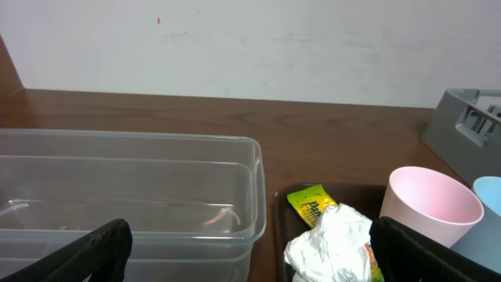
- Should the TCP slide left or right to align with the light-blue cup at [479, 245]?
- Right
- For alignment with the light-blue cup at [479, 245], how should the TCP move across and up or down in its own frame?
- 21.2 cm to the right and 11.8 cm down
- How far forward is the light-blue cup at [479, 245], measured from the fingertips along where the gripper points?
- 9.8 cm
